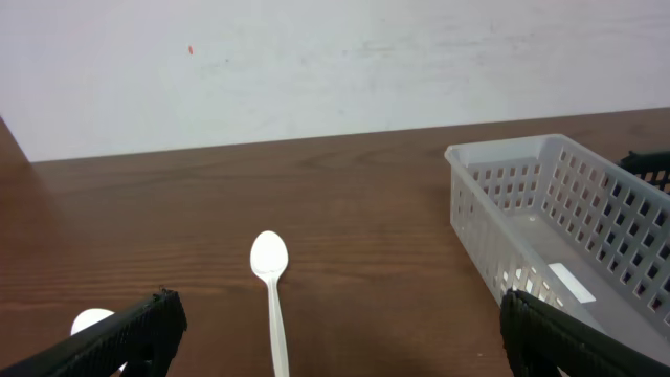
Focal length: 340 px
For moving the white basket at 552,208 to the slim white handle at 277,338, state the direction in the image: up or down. Down.
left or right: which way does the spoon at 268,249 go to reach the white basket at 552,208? Right.
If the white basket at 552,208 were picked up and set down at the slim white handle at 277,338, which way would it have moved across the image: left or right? Left.
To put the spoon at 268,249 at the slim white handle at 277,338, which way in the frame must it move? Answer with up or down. Down.
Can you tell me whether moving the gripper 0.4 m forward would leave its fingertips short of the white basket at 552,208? No.
